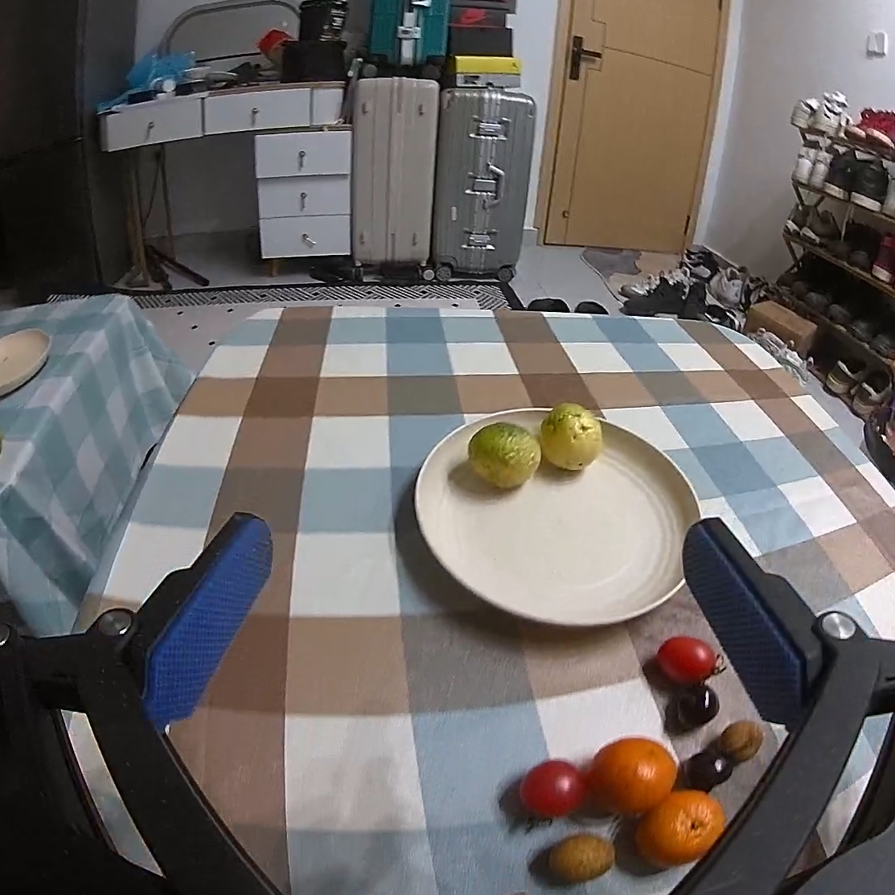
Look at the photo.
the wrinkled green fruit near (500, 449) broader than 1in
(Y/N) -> Y.
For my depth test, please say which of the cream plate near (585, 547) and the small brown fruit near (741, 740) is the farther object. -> cream plate
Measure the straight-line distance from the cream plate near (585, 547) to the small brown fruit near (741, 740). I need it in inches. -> 6.7
